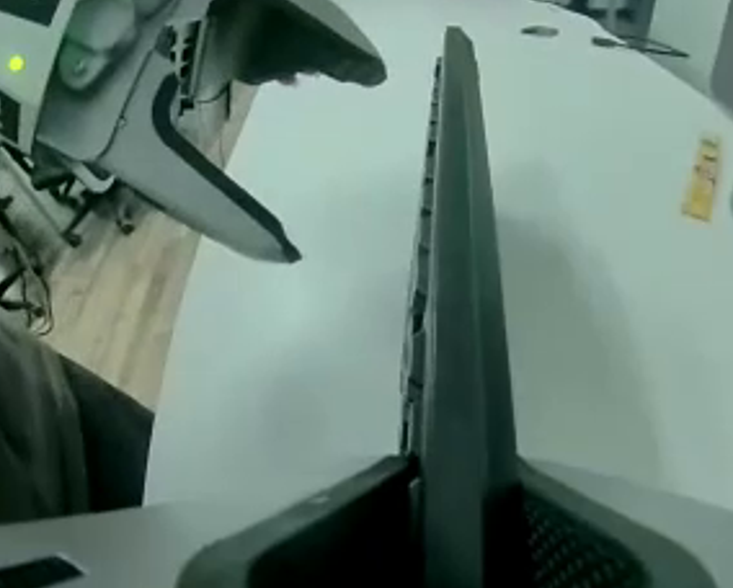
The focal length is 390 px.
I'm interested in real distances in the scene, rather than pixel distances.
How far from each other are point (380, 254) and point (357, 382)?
4.12 inches

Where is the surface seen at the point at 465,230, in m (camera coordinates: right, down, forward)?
(0.030, -0.019, 0.114)

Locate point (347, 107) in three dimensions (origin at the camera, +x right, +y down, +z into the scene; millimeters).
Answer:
(-31, -233, 464)

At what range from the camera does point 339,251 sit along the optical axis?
309 millimetres

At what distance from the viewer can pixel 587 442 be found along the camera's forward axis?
0.179m

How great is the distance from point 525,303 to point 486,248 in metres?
0.146

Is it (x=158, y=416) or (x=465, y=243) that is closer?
(x=465, y=243)

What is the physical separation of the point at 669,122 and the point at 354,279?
1.234 ft

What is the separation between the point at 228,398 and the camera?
25.3 centimetres

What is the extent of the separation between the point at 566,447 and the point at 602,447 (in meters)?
0.020

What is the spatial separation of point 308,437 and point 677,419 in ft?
0.688

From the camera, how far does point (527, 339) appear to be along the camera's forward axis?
0.736 ft

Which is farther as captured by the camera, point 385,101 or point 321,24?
point 385,101

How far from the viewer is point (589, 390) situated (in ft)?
0.637

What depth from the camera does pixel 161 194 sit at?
147 millimetres

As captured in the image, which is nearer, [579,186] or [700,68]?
[579,186]

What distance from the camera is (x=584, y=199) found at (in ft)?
0.921

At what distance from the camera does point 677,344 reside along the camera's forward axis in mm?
190

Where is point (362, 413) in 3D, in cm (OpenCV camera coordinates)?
(-0.4, 6.9, 22.5)

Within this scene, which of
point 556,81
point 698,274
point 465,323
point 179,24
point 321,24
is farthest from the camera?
point 556,81

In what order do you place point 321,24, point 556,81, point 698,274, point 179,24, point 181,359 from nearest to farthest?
point 179,24, point 321,24, point 698,274, point 181,359, point 556,81

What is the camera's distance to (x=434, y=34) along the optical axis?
1.916 feet

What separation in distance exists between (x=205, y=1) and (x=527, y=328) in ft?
0.806
